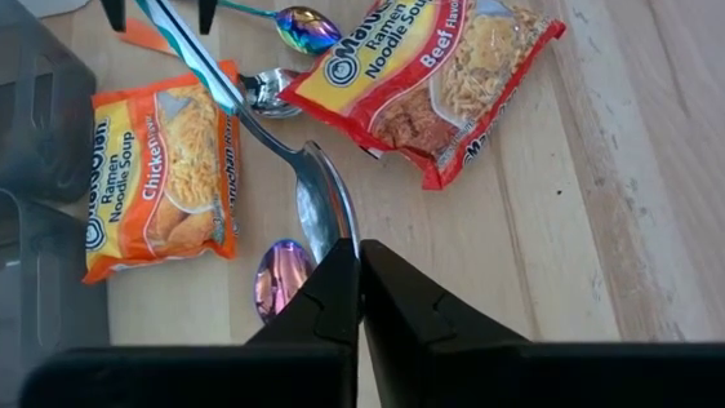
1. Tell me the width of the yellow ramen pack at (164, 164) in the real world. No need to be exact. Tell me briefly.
Around 10 centimeters, I'd say.
